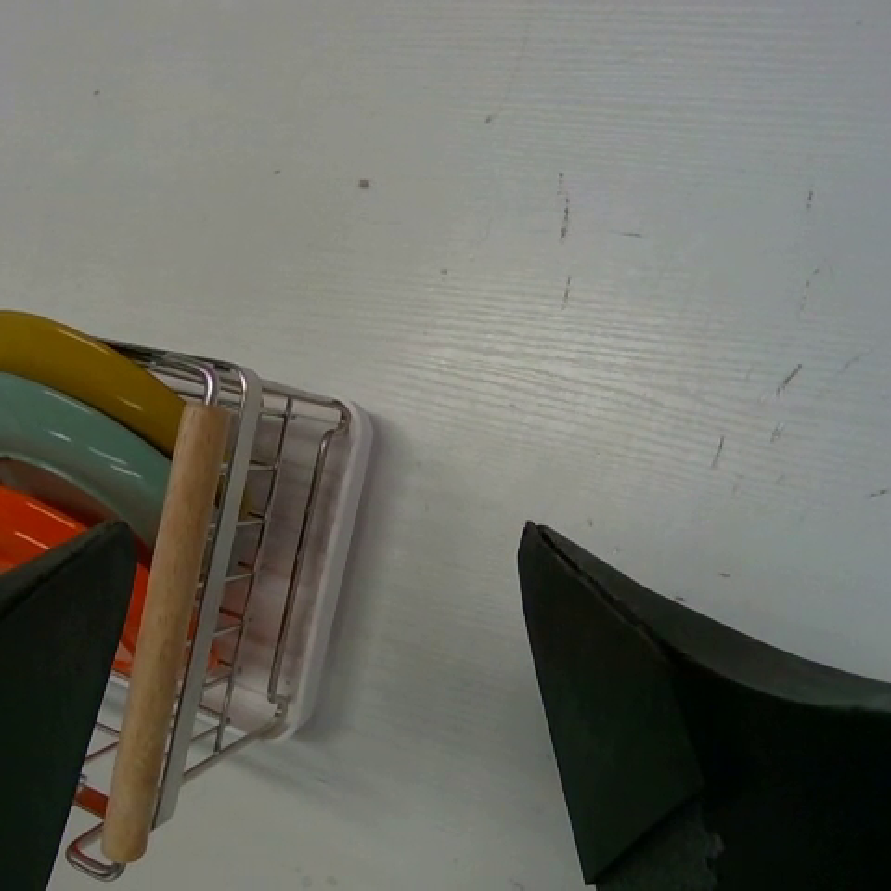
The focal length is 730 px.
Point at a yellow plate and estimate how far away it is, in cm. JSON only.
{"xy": [12, 342], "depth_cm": 28.2}
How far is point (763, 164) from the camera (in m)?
0.326
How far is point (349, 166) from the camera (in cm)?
40.2
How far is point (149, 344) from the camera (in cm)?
44.5
